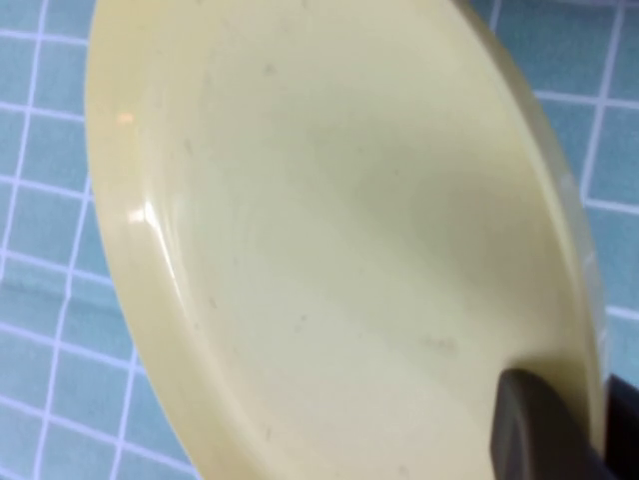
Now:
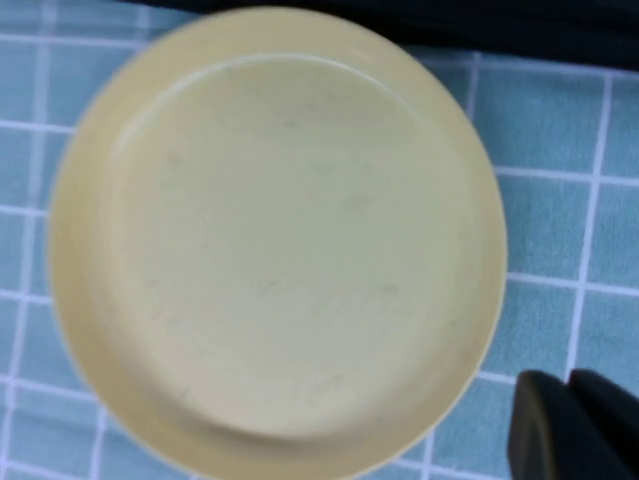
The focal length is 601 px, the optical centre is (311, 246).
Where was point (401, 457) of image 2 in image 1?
hidden
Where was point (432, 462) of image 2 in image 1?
hidden
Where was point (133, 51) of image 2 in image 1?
out of view
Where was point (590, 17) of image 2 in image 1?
out of view
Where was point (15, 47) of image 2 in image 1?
out of view
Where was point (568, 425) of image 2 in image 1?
on the gripper
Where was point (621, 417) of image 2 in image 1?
on the gripper
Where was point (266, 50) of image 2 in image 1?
out of view
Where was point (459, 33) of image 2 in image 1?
out of view
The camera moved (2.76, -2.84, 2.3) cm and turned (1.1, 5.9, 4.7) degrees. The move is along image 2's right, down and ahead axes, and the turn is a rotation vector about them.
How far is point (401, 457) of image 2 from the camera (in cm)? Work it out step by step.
Same point in image 1: hidden, so can't triangulate
Estimated depth ≈ 25.7 cm
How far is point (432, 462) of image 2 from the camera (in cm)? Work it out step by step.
Same point in image 1: hidden, so can't triangulate
Estimated depth ≈ 25.4 cm
